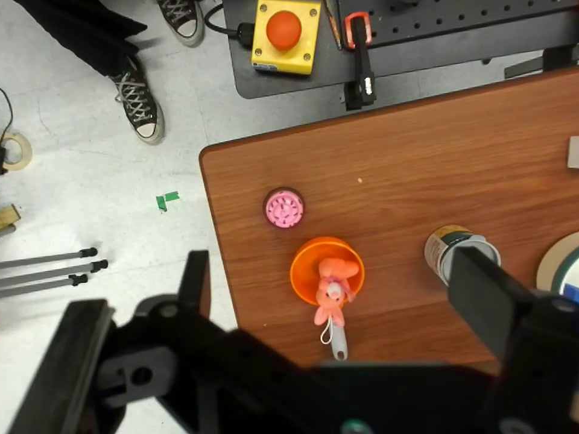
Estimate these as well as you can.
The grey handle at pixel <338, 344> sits 22.3 inches from the camera.
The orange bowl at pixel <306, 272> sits 22.6 inches from the camera.
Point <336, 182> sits 21.6 inches from the camera.
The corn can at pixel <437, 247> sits 20.9 inches from the camera.
